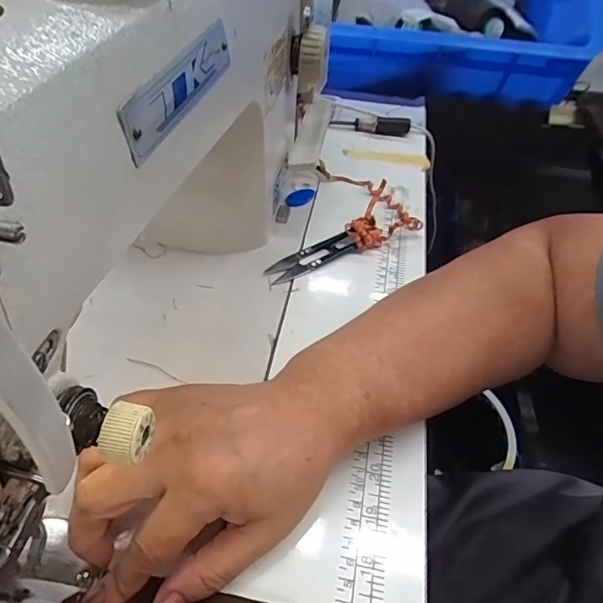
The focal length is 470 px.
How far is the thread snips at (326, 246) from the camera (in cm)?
40.3
